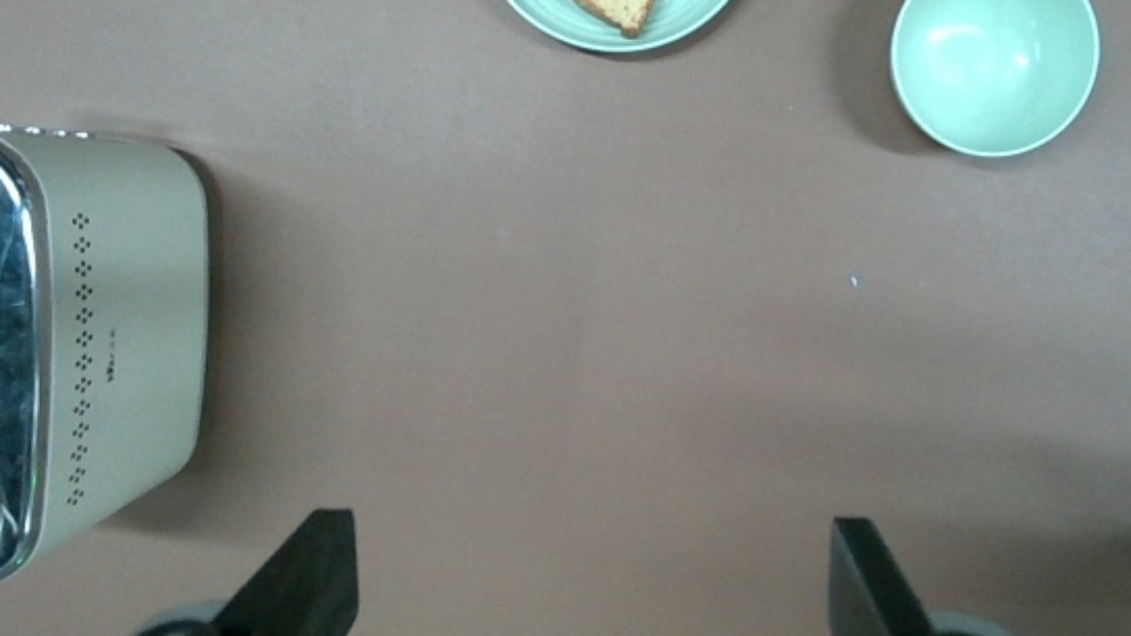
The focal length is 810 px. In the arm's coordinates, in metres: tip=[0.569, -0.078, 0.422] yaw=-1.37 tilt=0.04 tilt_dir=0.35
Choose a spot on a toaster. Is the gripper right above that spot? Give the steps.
Toaster: at (98, 352)
Going straight down, the gripper lands at: (635, 312)
Error right in the image ≈ -0.311 m
Error up in the image ≈ -0.002 m
Image right, in the arm's axes = (cos(yaw), sin(yaw)) = (cos(-1.37), sin(-1.37)) = (0.199, -0.980)
Image up, in the arm's axes = (-sin(yaw), cos(yaw)) = (0.980, 0.199)
Move = error right · image right + error up · image up = -0.311 · (0.199, -0.980) + (-0.002) · (0.980, 0.199) = (-0.064, 0.304) m
New position = tip + move = (0.569, -0.078) + (-0.064, 0.304) = (0.505, 0.226) m
Length of the move = √((-0.064)² + 0.304²) = 0.311 m
Lined up (within 0.02 m)? 0.311 ≥ 0.02, so no
